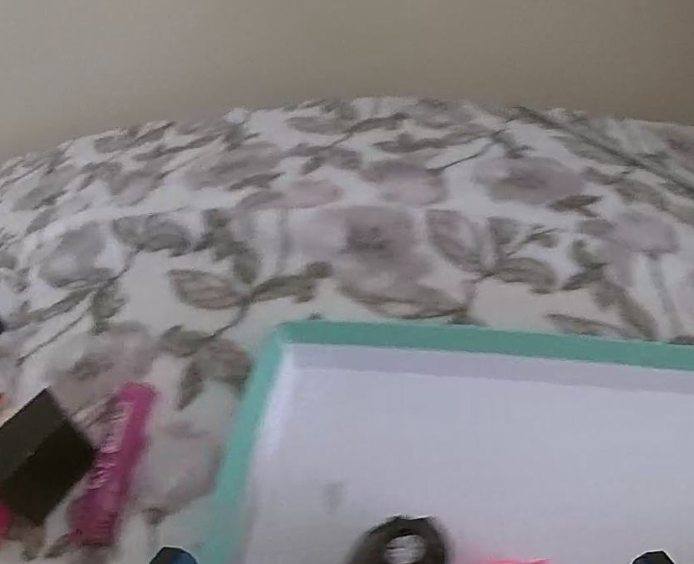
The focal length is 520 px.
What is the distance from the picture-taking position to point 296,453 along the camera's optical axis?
0.672ft

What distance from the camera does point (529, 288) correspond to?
0.261 meters

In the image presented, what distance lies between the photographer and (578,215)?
0.299 m

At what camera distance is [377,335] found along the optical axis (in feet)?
0.705

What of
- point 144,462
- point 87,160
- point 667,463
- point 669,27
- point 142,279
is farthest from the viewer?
point 87,160

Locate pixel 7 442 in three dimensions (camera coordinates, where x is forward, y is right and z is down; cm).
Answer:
(18.7, -15.5, 6.1)

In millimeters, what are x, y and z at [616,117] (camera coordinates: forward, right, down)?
(400, 230, -160)

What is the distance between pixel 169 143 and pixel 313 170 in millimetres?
163

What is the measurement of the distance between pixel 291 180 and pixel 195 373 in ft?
0.529

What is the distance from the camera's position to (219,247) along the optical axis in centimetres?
31.3

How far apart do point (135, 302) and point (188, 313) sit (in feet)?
0.137

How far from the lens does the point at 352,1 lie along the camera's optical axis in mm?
416

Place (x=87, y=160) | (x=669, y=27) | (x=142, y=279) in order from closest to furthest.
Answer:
1. (x=142, y=279)
2. (x=669, y=27)
3. (x=87, y=160)

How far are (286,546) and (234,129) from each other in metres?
0.353

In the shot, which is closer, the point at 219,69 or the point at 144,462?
the point at 144,462

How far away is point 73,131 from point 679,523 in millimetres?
640

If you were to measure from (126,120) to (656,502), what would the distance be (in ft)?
1.862

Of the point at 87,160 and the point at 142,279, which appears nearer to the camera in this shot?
the point at 142,279

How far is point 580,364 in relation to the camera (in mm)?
203

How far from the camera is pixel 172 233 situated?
318 mm

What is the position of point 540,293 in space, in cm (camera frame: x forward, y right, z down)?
(25.8, 10.1, 0.4)

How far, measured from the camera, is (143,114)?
19.79 inches

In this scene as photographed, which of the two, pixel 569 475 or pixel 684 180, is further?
pixel 684 180
